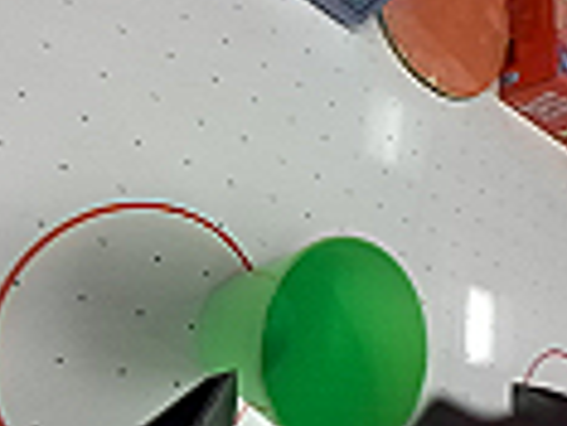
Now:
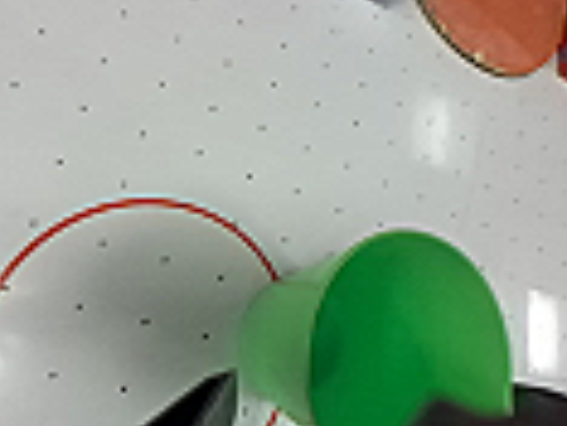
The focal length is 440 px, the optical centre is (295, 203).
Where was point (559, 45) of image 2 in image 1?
[501, 72]
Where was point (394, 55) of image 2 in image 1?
[360, 77]
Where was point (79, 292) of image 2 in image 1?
[82, 286]
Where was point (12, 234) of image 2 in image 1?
[22, 233]
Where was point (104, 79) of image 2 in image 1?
[103, 92]
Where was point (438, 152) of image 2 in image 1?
[395, 165]
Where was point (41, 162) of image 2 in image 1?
[47, 166]
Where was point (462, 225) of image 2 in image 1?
[413, 229]
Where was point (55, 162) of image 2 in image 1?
[60, 167]
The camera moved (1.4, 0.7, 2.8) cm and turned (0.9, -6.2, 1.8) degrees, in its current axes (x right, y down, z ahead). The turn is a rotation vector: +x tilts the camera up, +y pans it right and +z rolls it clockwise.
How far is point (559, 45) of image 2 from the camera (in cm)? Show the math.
Same point in image 1: (501, 72)
Lens distortion: small
Without the rotation = (501, 72) rotated by (-0.9, 6.2, -1.8) degrees = (557, 65)
Shift in y = 65 - 45 = 20 px
Pixels from centre = 65 - 203 = -138 px
Depth = (focal length × move down - pixels from centre × move ahead) / shift = (440 × 0.7 - (-138) × 2.8) / 20 = (308 - (-386.4)) / 20 = 694.4 / 20 = 34.7 cm
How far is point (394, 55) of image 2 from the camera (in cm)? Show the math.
Same point in image 1: (360, 77)
Lens distortion: small
Without the rotation = (360, 77) rotated by (-0.9, 6.2, -1.8) degrees = (405, 79)
Shift in y = 79 - 55 = 24 px
Pixels from centre = 79 - 203 = -124 px
Depth = (focal length × move down - pixels from centre × move ahead) / shift = (440 × 0.7 - (-124) × 2.8) / 24 = (308 - (-347.2)) / 24 = 655.2 / 24 = 27.3 cm
